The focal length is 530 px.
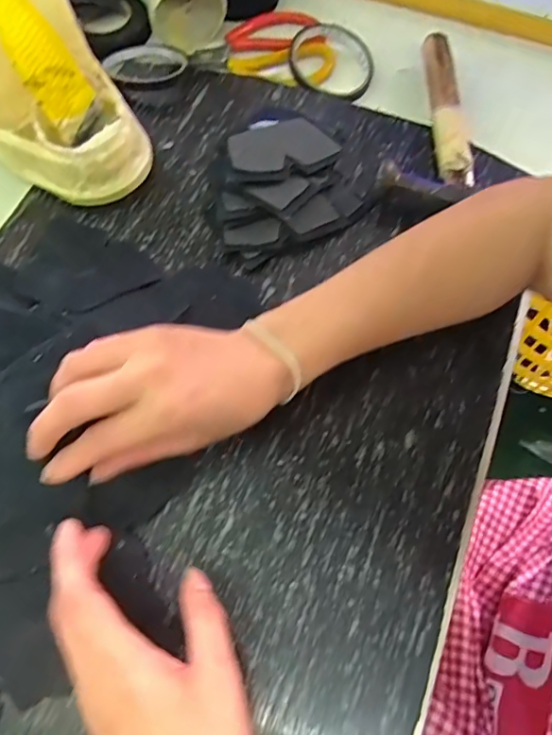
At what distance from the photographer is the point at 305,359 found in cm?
31.7

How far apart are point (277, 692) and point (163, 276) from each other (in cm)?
28.3

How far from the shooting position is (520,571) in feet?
1.545

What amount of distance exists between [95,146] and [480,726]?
1.705 feet

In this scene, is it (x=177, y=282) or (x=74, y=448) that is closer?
(x=74, y=448)

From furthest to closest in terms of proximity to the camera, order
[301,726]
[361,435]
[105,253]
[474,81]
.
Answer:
[474,81] → [105,253] → [361,435] → [301,726]

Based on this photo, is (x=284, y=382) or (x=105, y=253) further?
(x=105, y=253)

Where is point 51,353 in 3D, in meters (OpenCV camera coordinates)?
(-0.131, -0.008, 0.311)

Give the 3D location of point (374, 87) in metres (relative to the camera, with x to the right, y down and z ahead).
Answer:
(0.093, -0.265, 0.505)

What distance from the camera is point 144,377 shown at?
271 mm

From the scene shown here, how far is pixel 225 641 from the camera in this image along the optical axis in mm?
257

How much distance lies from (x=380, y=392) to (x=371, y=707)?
0.612 feet

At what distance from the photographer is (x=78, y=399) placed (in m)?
0.267

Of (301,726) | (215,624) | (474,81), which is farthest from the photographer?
(474,81)

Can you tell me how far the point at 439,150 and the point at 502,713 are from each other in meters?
0.440

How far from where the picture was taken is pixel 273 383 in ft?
1.007

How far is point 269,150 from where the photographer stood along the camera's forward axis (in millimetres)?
416

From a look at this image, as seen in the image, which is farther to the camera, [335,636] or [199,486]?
[199,486]

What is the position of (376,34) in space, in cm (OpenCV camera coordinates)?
(10.9, -35.9, 57.5)

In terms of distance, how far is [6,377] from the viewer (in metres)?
0.300

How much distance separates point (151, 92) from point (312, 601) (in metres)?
0.435

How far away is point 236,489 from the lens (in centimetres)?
34.1

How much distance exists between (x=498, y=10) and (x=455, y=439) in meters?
0.428
